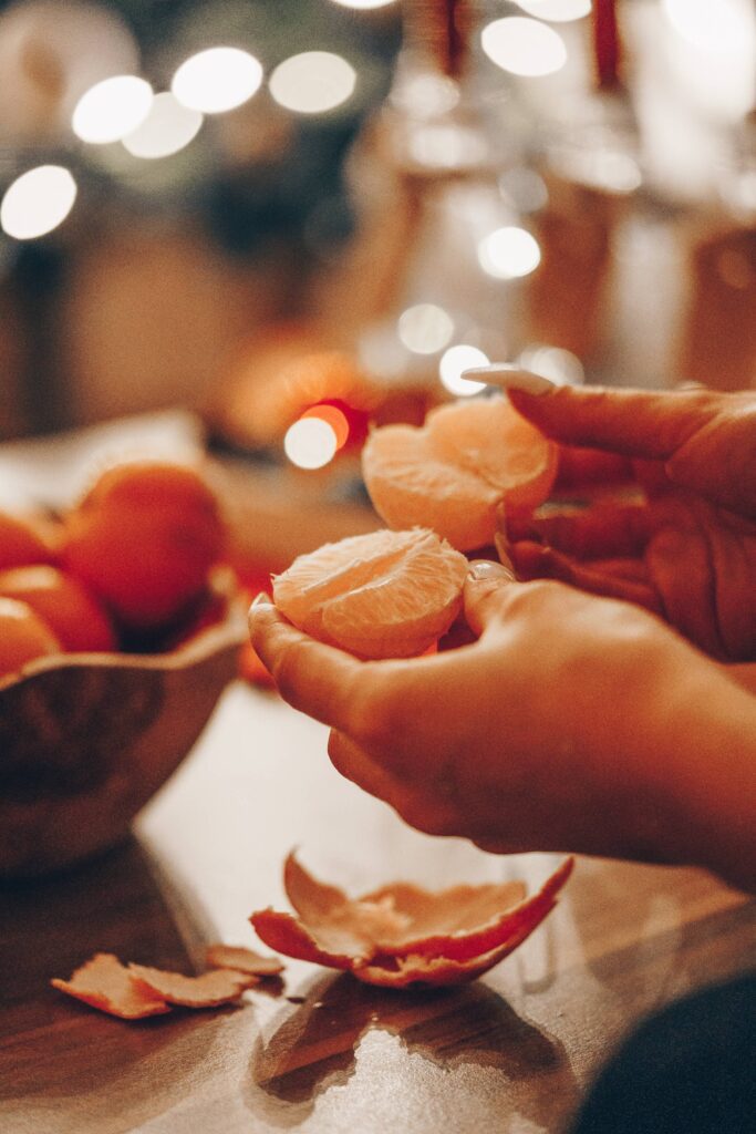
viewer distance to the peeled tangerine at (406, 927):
20.0 inches.
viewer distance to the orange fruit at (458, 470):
19.3 inches.
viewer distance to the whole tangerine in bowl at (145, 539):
22.3 inches.
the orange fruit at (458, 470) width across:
2.1 inches.
